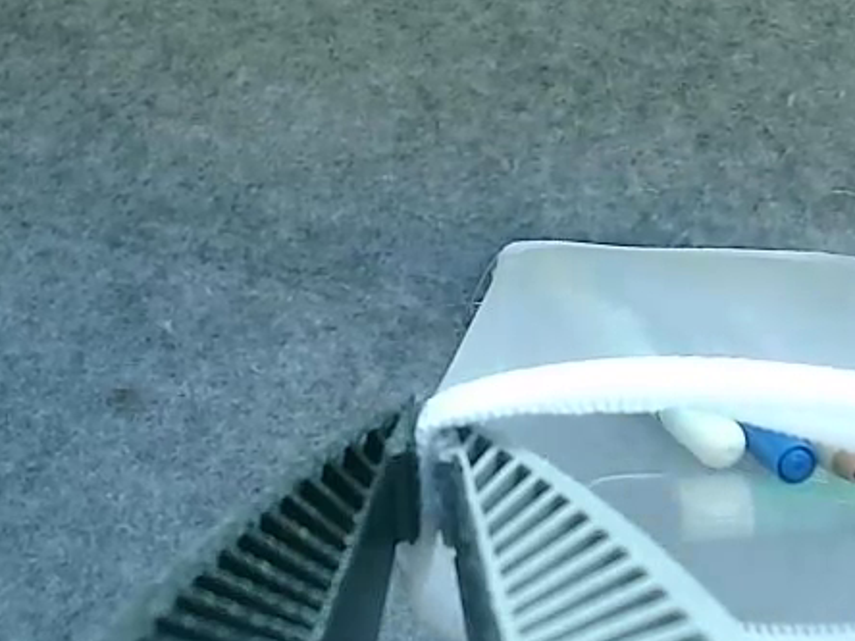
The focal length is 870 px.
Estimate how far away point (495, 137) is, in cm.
30.2
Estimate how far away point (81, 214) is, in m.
0.30
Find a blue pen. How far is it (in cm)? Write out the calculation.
Location: (786, 457)
Opposite edges: (747, 447), (816, 467)
Size in the image = √((816 - 747)² + (467 - 447)²) = 72 px
Real size ≈ 2.0 cm
Distance from the camera = focal length × real size / size in the image = 870 × 2.0 / 72 = 24.2 cm
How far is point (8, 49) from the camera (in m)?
0.32
